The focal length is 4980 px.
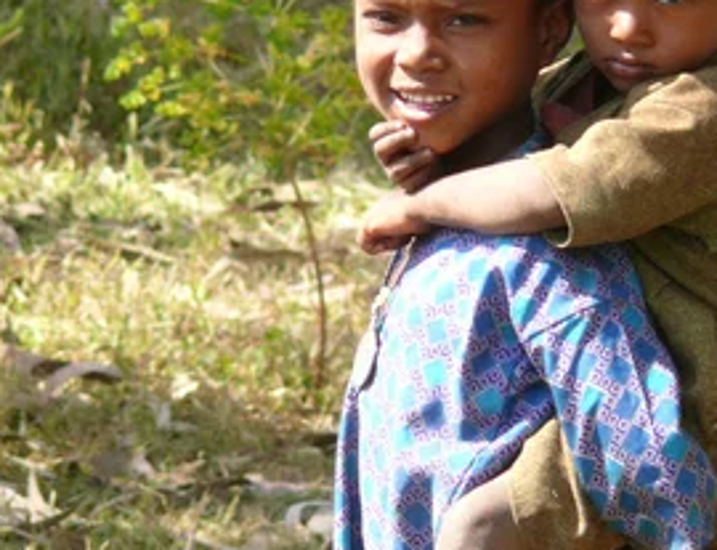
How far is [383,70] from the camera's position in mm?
5645

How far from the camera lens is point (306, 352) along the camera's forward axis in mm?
11414

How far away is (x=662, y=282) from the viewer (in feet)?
18.0

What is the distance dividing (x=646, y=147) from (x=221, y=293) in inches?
269

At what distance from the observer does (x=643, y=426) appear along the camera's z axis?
5310mm

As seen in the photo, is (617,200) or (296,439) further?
(296,439)

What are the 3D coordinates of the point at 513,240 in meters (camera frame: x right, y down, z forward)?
(0.17, -0.04, 5.45)

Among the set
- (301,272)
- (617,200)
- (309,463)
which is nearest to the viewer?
(617,200)

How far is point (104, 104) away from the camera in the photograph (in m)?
14.2

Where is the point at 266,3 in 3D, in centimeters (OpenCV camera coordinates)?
(-20, -58, 1075)

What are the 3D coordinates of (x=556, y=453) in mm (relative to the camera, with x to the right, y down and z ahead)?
(215, 194, 5419)

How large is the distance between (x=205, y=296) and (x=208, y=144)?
0.80 meters

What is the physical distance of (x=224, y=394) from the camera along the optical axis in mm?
11030

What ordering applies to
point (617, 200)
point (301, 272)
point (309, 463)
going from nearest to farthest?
point (617, 200) → point (309, 463) → point (301, 272)

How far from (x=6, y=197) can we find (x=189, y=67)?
1809mm

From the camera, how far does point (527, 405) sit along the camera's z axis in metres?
5.48

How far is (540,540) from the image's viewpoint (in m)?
5.39

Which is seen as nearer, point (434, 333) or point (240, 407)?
point (434, 333)

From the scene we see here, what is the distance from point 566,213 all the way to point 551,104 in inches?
18.7

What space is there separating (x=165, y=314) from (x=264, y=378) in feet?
1.67

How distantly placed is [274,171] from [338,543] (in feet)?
23.5

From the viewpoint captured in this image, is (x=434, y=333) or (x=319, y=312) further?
(x=319, y=312)

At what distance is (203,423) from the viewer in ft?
35.4
